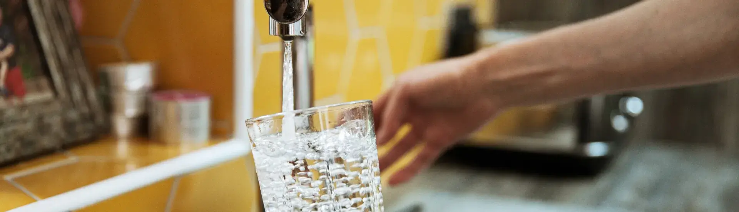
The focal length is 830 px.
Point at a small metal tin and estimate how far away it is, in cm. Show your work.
Location: (179, 117)
Endpoints: (149, 116), (210, 117)
Apparent size = √((210 − 149)² + (117 − 116)²) = 61 px
True size ≈ 7.5 cm
Distance from the camera = focal length × true size ÷ apparent size = 830 × 7.5 ÷ 61 = 102.0 cm
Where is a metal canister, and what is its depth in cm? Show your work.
Location: (127, 96)
Endpoints: (126, 138), (128, 62)
Apparent size = √((128 − 126)² + (138 − 62)²) = 76 px
True size ≈ 9.5 cm
Distance from the camera = focal length × true size ÷ apparent size = 830 × 9.5 ÷ 76 = 103.8 cm
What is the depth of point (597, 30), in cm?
101.1
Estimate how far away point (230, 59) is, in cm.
103.4
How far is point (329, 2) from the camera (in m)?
1.258
